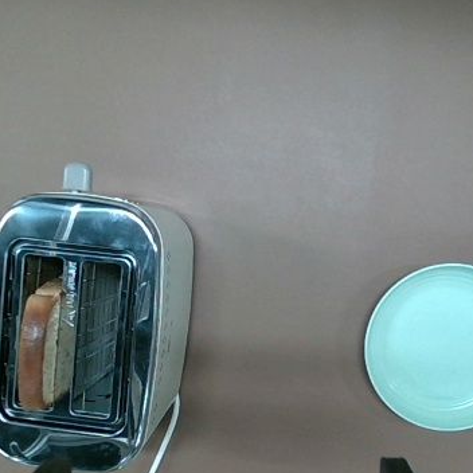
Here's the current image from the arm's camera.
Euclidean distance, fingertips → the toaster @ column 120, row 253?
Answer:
32 cm from the fingertips.
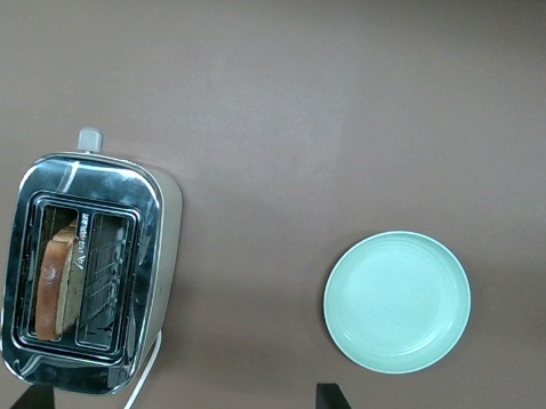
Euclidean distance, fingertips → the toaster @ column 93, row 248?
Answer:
32 cm from the fingertips.
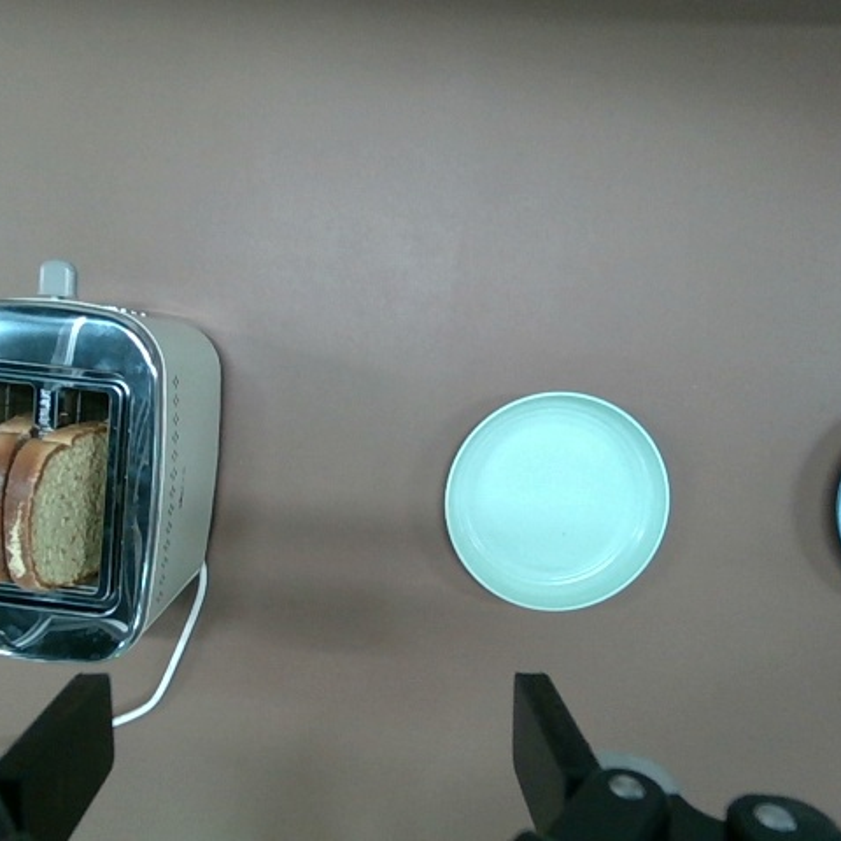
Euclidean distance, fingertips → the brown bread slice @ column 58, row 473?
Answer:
33 cm from the fingertips.
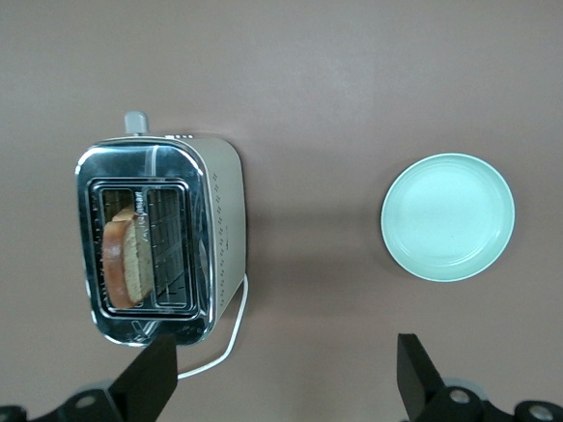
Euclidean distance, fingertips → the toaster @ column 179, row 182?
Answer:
29 cm from the fingertips.
